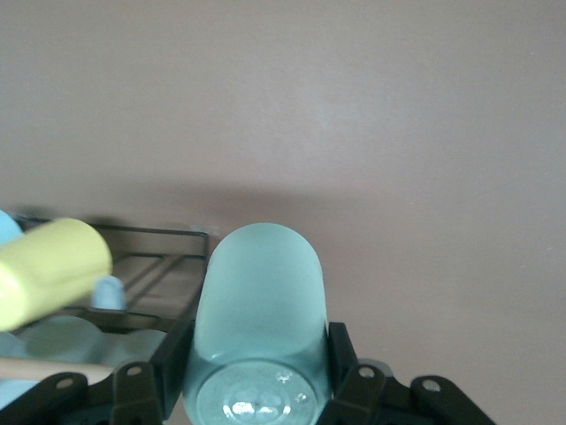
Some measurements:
So how far away from us is the mint tumbler at (258,320) in this picture? I need it in centimeters. Reply in plain English.
Estimated at 13.5 cm.

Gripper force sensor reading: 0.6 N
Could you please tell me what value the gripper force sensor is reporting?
It reads 0.6 N.

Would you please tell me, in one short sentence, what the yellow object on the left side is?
It looks like a yellow cup lying on its side.

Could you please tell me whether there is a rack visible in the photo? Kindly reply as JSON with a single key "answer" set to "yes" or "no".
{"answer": "yes"}

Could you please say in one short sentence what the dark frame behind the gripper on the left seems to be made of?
It seems to be made of metal wire.

Along the viewing direction, how far away is the spot at pixel (468,245)? I need it in centimeters. Reply in plain English.
Estimated at 39.6 cm.

